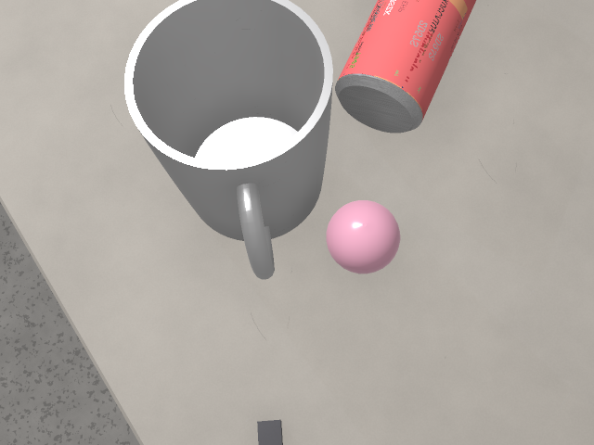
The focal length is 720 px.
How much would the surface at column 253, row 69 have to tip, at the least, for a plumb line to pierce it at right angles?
87 deg

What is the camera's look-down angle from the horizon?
70 deg

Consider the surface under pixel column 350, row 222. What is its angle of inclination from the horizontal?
23 deg

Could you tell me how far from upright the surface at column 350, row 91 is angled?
0 deg

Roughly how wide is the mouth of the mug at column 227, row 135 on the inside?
3.3 inches

